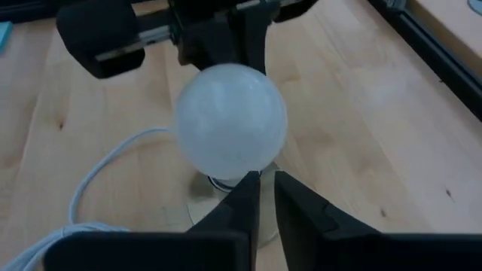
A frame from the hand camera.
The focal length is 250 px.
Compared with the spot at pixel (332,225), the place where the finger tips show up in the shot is higher.
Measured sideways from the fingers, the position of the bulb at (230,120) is 17 mm left.
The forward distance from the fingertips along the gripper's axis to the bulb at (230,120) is 21 mm.
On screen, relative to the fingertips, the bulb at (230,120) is higher.
